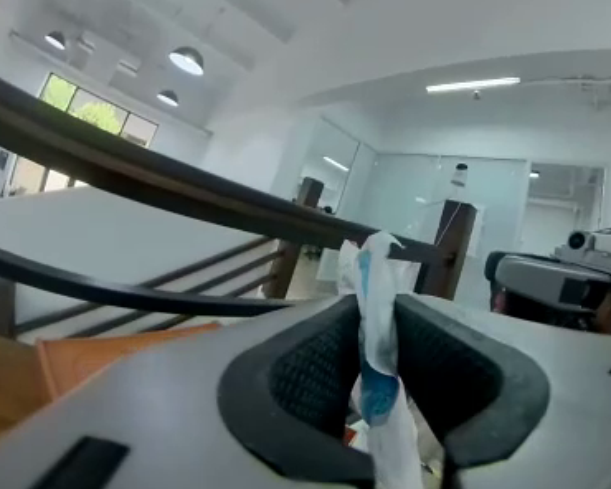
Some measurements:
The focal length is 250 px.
Q: Based on this photo, what's the distance between point <421, 189> and point <578, 4>? Answer in centimeters.
A: ~358.0 centimeters.
Q: Estimate the depth separation of point <402, 88> relative to point <542, 47>. Answer in centimeters.
A: ~122.0 centimeters.
Q: Which one is closer up, point <202, 205> or point <532, 56>?
A: Point <202, 205>.
